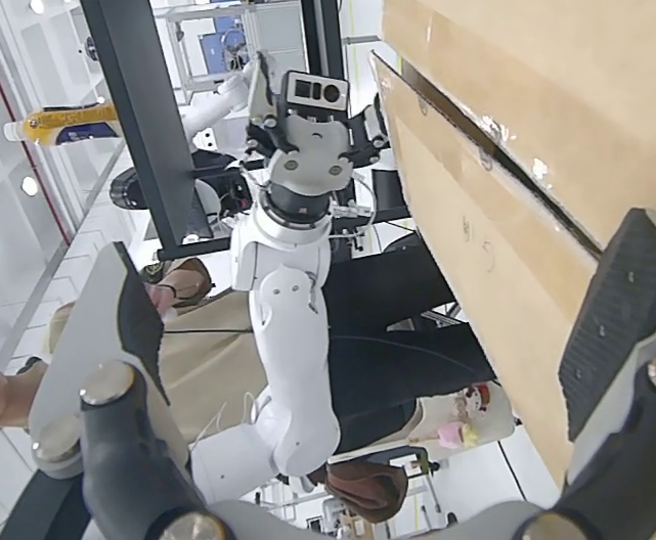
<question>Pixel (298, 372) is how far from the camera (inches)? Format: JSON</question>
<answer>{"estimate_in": 22.6}</answer>
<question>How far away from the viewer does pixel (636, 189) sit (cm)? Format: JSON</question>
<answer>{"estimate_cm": 9.6}</answer>
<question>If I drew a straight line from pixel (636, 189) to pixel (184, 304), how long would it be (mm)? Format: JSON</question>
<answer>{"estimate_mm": 1007}</answer>
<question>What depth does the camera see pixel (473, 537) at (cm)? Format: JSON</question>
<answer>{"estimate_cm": 6.2}</answer>
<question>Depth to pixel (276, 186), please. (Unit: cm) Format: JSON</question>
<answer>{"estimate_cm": 44.4}</answer>
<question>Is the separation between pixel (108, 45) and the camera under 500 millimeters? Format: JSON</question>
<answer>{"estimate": false}</answer>
